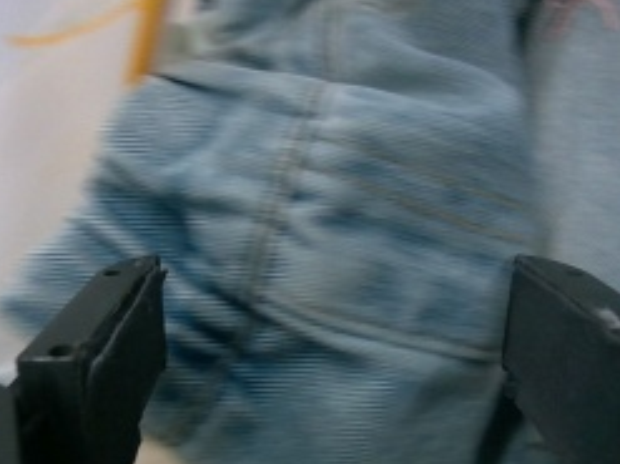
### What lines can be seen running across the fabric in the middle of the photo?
Raised seams and rows of stitching run across the fabric.

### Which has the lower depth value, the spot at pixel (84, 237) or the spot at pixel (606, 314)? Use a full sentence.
Of the spot at pixel (84, 237) and the spot at pixel (606, 314), the one in front from the camera's view is the spot at pixel (606, 314).

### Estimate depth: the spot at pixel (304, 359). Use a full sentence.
The range from the camera to the spot at pixel (304, 359) is 9.0 centimetres.

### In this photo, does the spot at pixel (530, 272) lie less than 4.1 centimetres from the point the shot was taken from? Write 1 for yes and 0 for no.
0

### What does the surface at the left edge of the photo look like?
It is a pale, off-white surface that looks plain and blurry.

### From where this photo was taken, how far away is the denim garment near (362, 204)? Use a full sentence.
The depth of the denim garment near (362, 204) is 9.5 centimetres.

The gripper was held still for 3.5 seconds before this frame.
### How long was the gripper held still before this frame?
3.5 seconds

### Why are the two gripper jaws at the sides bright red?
The gripper jaws aren't red; they are black or dark grey.

